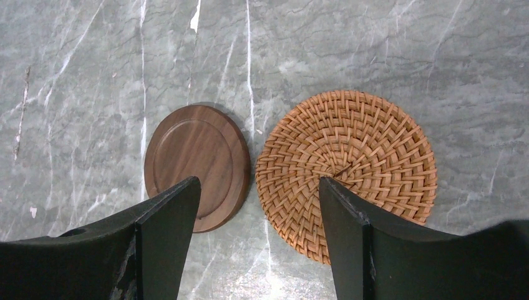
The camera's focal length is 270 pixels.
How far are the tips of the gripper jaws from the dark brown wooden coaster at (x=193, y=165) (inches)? 2.6in
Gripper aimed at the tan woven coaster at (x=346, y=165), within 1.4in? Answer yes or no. no
